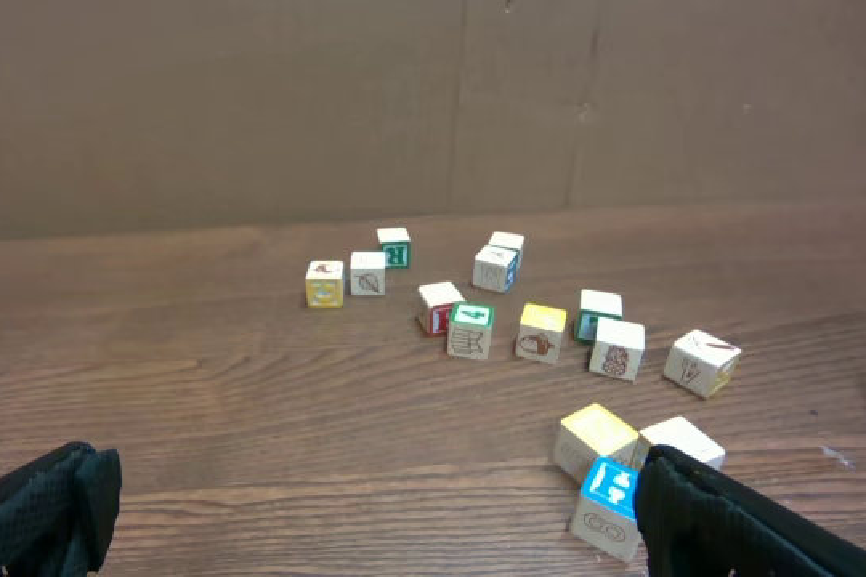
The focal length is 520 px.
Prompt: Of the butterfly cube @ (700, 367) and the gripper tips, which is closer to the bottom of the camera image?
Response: The gripper tips are nearer the bottom of the camera image than the butterfly cube @ (700, 367).

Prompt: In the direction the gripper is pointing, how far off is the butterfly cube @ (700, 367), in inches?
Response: Something like 8.4in.

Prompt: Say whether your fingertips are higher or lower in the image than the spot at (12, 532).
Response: In the image, the fingertips appear higher than the spot at (12, 532).

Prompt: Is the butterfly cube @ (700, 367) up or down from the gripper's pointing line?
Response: The gripper should go down.

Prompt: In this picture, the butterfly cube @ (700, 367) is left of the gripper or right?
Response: Right, judging by the image.

